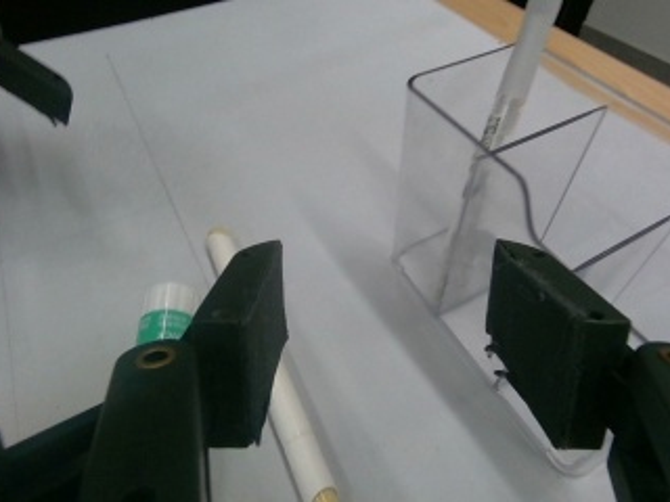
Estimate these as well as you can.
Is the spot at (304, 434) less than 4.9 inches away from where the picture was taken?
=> No
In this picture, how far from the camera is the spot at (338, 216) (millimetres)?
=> Maybe 259 millimetres.
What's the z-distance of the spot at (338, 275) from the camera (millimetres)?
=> 233 millimetres from the camera.
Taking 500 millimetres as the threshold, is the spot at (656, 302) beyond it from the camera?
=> No
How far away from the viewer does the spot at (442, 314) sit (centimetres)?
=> Its depth is about 21.3 centimetres.
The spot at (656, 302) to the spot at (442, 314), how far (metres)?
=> They're about 0.106 metres apart.
